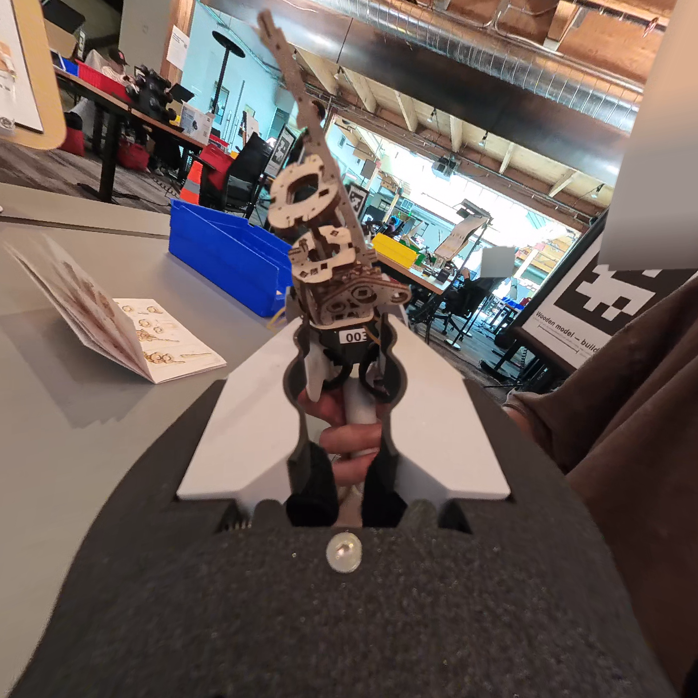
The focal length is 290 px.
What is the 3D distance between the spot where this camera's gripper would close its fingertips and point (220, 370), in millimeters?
270

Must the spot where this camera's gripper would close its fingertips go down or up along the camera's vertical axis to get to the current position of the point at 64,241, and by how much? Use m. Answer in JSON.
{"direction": "up", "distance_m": 0.153}

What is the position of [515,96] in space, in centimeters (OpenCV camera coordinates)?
(182.6, -277.1, 320.9)

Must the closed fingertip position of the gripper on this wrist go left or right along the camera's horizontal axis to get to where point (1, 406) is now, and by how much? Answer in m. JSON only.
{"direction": "left", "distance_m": 0.259}

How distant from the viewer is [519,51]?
9.056ft

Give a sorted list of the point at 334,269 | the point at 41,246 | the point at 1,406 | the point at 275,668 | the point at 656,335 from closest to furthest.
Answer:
the point at 275,668
the point at 334,269
the point at 1,406
the point at 656,335
the point at 41,246

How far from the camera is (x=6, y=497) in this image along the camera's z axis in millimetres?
178

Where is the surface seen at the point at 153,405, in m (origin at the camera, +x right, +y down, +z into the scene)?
(-0.186, 0.054, 0.279)

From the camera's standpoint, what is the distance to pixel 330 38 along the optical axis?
12.452 ft

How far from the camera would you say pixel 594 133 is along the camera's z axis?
3.110m

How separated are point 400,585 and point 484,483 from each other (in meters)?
0.030

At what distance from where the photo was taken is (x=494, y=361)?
4335mm

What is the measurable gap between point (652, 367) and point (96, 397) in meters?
0.516

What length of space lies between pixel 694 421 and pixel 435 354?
0.716 feet

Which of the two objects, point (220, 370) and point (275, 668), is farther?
point (220, 370)

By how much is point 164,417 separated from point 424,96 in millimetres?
4843

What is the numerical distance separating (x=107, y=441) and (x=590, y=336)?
637mm

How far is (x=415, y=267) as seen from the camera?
2.341 meters

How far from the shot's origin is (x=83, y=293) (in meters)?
0.276

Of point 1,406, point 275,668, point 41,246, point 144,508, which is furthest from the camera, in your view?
point 41,246

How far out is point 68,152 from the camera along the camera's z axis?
10.619 feet

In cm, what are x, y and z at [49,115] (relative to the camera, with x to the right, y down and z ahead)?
(-43.2, -33.8, 42.3)

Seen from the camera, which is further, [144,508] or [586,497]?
[586,497]

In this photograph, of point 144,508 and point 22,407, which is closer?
point 144,508

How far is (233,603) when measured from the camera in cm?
4.4

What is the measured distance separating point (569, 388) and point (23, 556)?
0.473 m

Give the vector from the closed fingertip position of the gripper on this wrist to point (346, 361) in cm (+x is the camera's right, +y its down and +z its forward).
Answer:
(-0.2, 2.4, 8.7)
